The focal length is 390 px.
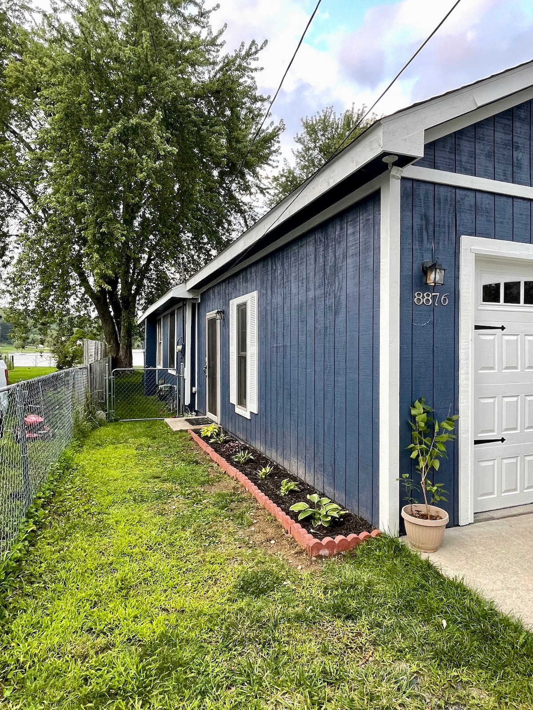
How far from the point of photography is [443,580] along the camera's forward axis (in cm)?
218

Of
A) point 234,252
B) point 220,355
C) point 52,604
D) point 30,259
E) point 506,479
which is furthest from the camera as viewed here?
point 30,259

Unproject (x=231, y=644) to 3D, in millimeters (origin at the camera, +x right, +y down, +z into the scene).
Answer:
(-162, 1331, 1812)

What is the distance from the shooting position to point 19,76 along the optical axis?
1122 centimetres

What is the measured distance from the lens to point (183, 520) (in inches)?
124

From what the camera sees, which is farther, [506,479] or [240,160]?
[240,160]

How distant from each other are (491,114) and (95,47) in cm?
1201

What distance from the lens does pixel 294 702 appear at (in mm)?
1521

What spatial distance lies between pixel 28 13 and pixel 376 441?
16.4 metres

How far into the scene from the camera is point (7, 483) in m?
2.85

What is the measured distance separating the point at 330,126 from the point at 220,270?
16245mm

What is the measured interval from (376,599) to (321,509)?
964 millimetres

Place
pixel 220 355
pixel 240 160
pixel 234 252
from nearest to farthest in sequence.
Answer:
pixel 234 252, pixel 220 355, pixel 240 160

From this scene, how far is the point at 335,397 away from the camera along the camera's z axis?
10.8ft

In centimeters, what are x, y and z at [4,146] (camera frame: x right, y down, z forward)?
(-771, -614, 1158)

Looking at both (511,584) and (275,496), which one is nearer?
(511,584)

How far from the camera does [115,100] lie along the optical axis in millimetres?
11328

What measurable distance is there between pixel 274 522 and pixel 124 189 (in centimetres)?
1167

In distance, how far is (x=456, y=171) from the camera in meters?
2.86

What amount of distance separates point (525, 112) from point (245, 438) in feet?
15.3

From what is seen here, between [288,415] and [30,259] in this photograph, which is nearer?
[288,415]

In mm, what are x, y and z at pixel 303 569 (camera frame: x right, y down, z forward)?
(231, 1335, 2453)

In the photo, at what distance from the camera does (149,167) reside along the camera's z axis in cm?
1054
